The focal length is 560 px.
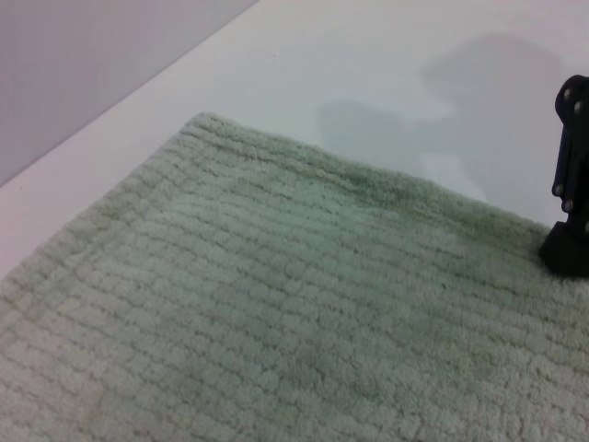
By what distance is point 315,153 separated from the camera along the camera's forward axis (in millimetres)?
308

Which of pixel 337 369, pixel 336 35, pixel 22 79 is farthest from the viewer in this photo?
pixel 336 35

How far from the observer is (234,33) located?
0.43 m

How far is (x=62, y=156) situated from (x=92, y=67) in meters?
0.06

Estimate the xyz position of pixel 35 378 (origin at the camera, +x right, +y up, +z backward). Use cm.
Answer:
(-10.0, -6.1, -22.5)

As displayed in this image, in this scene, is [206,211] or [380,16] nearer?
[206,211]

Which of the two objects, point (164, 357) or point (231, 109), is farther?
point (231, 109)

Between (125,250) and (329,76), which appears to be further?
(329,76)

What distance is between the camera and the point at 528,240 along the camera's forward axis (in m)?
0.26

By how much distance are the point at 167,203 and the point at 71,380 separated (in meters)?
0.10

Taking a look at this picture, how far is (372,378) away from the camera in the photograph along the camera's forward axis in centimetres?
21.8

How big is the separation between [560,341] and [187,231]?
172 mm

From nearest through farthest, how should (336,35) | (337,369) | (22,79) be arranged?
(337,369), (22,79), (336,35)

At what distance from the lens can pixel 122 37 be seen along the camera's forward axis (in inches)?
14.04

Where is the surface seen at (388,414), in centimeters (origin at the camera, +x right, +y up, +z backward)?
(3.7, -7.1, -20.8)

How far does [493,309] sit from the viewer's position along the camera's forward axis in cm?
23.7

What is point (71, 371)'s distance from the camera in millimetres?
226

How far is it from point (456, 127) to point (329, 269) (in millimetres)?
136

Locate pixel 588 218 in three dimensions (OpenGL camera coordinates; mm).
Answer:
(125, 2, -236)

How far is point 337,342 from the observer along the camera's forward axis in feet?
0.76

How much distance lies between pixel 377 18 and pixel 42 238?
0.969ft

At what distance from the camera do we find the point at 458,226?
0.27 m

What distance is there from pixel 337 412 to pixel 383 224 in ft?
0.33
